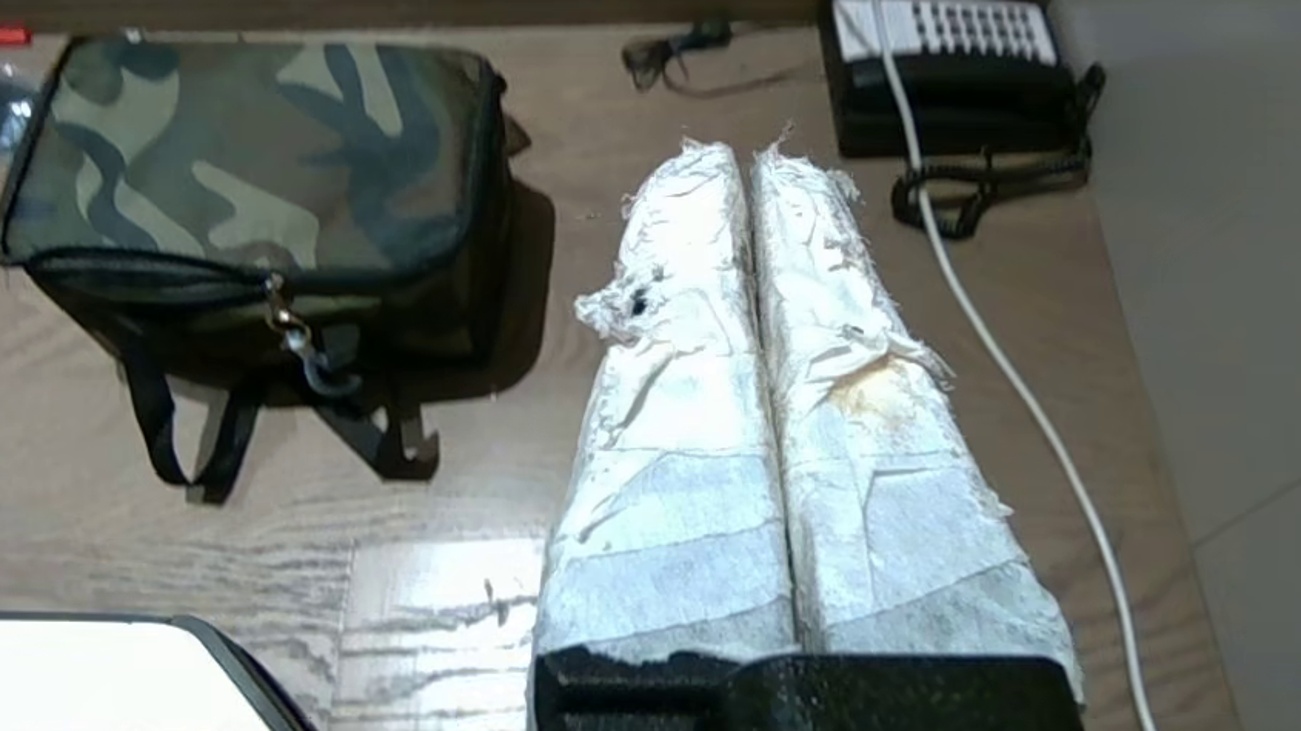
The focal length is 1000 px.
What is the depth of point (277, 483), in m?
0.74
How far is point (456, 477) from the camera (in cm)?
74.7
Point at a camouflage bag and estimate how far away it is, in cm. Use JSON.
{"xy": [254, 205], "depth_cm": 65.8}
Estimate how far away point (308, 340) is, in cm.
67.7
